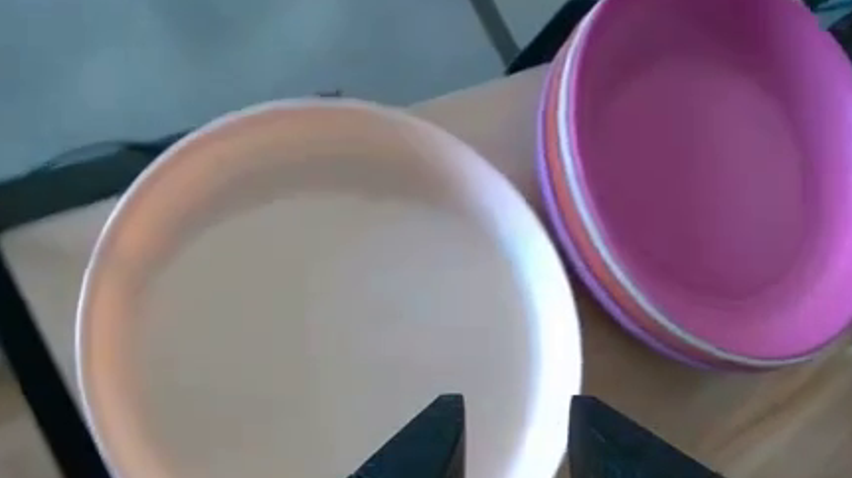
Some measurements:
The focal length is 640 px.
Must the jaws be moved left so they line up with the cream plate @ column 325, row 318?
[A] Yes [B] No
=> [A] Yes
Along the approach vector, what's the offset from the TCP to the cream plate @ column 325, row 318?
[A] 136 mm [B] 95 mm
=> [A] 136 mm
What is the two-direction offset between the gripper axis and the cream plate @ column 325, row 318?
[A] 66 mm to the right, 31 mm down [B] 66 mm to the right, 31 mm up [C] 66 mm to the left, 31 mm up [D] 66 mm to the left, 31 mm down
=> [D] 66 mm to the left, 31 mm down
